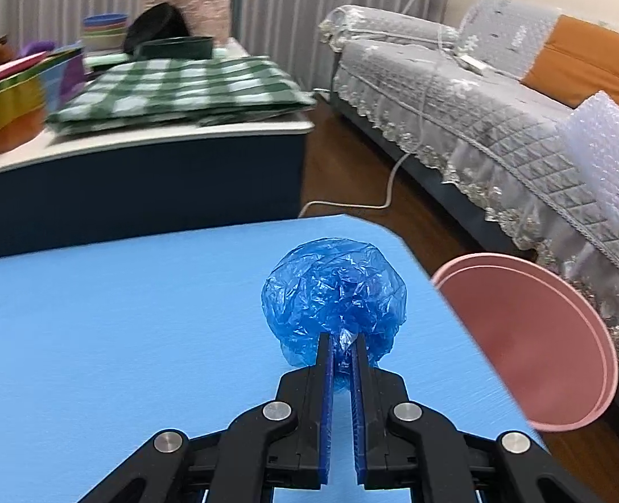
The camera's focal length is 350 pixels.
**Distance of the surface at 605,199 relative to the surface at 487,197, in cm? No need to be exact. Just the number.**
62

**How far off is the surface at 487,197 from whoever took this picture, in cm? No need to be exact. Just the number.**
74

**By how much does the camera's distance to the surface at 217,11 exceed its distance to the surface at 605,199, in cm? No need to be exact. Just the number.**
49

